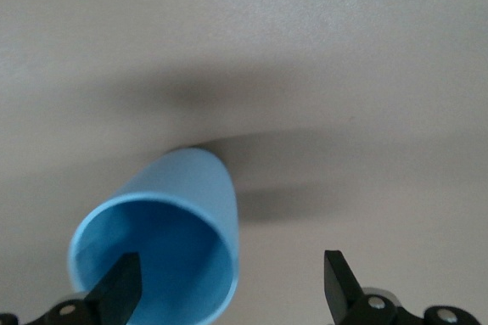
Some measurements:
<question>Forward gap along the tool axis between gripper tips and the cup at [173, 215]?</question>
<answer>8.0 cm</answer>
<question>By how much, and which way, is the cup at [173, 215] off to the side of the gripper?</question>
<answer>left by 4.8 cm</answer>
